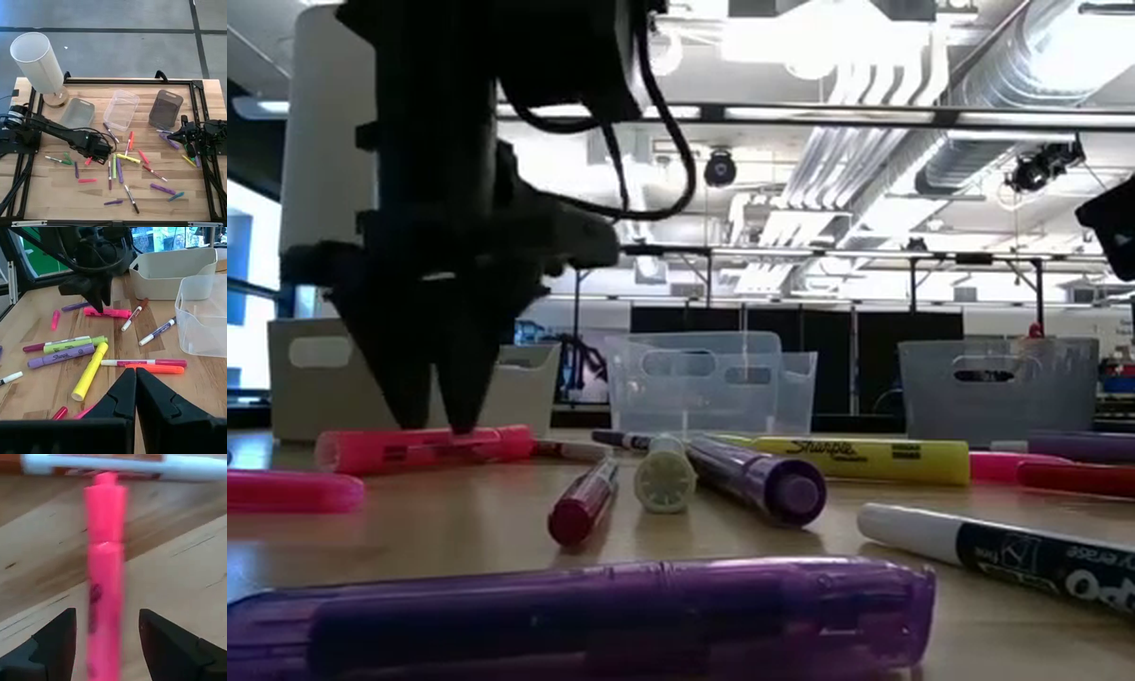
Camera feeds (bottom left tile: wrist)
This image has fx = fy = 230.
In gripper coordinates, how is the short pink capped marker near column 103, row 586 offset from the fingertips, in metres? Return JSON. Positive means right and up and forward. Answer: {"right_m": -0.004, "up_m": 0.018, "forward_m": -0.001}
